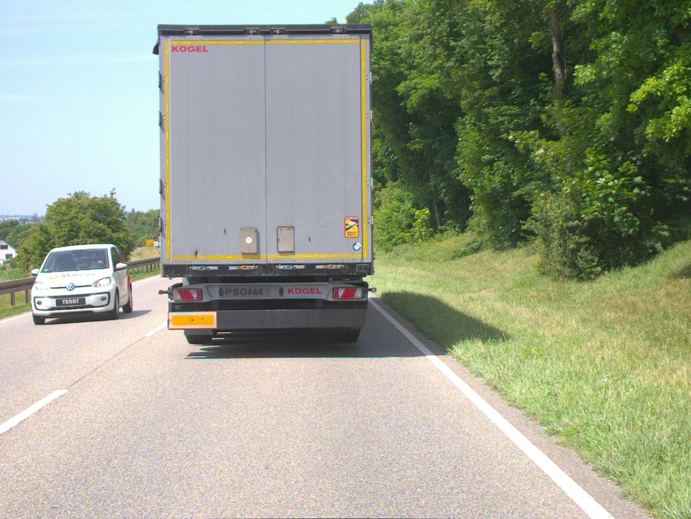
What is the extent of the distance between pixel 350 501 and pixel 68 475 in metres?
1.99

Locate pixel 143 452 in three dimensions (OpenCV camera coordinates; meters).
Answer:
(-1.42, 1.34, 10.37)

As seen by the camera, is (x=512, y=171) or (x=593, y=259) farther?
(x=512, y=171)

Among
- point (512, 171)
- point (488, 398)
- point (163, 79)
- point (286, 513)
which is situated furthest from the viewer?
point (512, 171)

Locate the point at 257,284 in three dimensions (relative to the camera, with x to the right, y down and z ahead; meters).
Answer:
(-1.23, 0.34, 20.60)

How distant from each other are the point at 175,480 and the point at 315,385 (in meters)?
5.76

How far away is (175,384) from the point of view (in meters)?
15.1

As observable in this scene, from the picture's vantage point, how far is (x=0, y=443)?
426 inches

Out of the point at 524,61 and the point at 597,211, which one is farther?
the point at 524,61

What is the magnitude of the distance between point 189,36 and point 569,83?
3057 cm

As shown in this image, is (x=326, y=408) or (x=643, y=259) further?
(x=643, y=259)

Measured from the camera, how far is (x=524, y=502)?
8.43 m

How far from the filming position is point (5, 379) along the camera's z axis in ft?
53.2

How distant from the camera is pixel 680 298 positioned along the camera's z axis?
27.4 meters

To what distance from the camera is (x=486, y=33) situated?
48057 mm

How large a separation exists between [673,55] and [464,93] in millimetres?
40262

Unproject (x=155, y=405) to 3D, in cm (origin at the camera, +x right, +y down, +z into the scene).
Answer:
(-170, 130, 1326)

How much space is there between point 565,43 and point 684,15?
1370cm

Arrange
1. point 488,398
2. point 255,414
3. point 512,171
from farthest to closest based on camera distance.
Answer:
1. point 512,171
2. point 488,398
3. point 255,414

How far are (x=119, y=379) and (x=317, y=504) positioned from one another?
743cm

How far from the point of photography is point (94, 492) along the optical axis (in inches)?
342

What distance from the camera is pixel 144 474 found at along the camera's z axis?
9363 mm

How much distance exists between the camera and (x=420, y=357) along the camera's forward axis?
17.4 m
